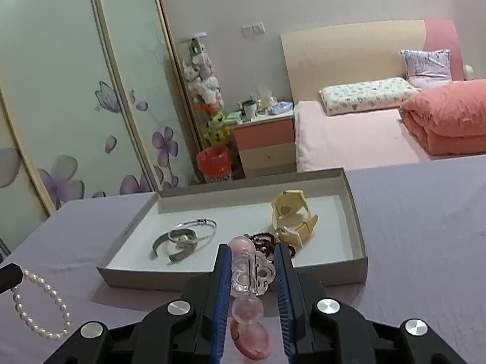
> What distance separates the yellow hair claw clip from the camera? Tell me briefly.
Depth: 0.382 metres.
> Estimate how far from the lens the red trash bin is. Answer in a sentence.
I'd estimate 2.085 metres.
